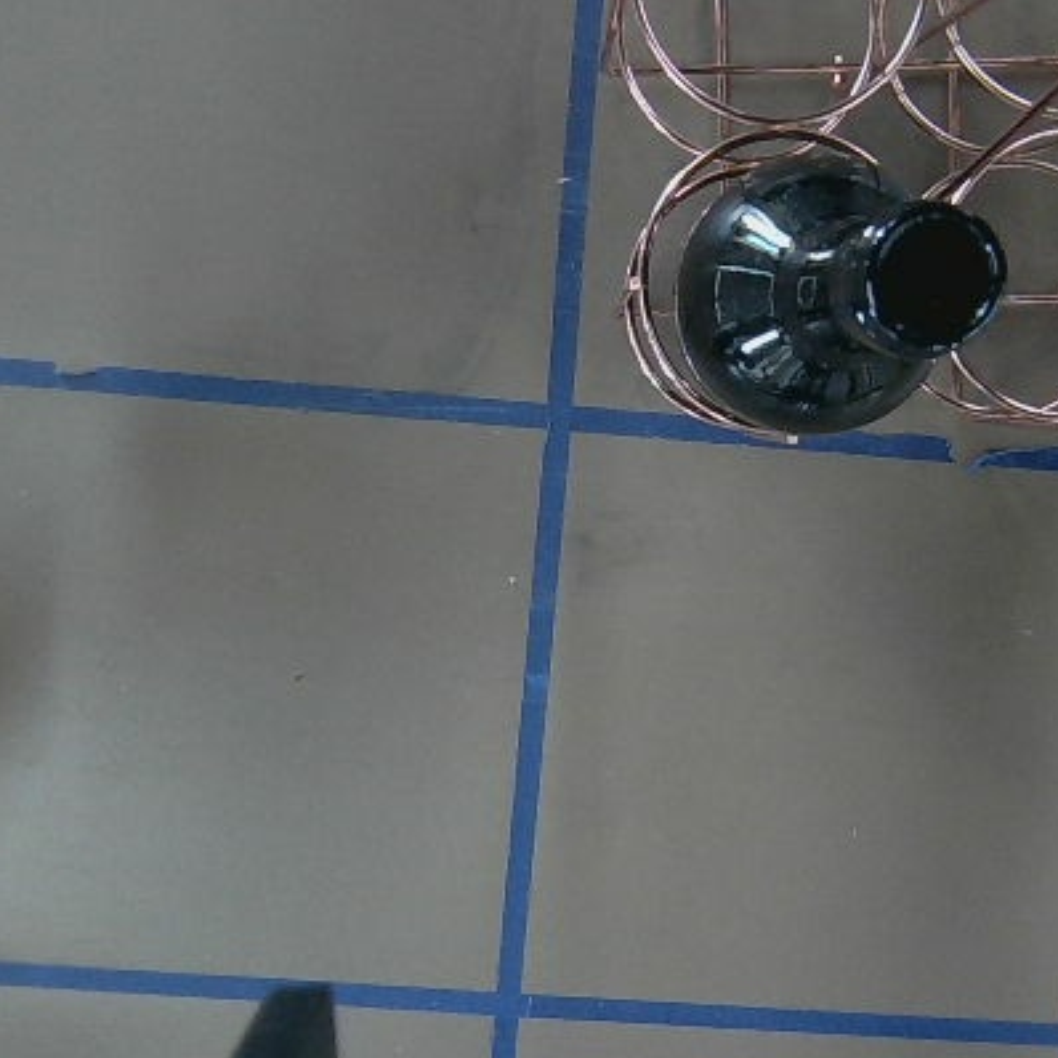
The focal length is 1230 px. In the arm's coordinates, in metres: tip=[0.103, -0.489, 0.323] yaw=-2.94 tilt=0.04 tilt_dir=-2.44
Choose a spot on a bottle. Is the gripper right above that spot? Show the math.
Bottle: at (814, 245)
Where the gripper would land: (616, 638)
Gap right in the picture ≈ 0.041 m
Gap up in the picture ≈ 0.118 m
Picture right, in the arm's axes = (cos(yaw), sin(yaw)) = (cos(-2.94), sin(-2.94)) = (-0.980, -0.200)
Picture up, in the arm's axes = (-sin(yaw), cos(yaw)) = (0.200, -0.980)
Move = gap right · picture right + gap up · picture up = 0.041 · (-0.980, -0.200) + 0.118 · (0.200, -0.980) = (-0.017, -0.124) m
New position = tip + move = (0.103, -0.489) + (-0.017, -0.124) = (0.086, -0.613) m
Length of the move = √((-0.017)² + (-0.124)²) = 0.125 m
Lined up (within 0.02 m)? 0.125 ≥ 0.02, so no
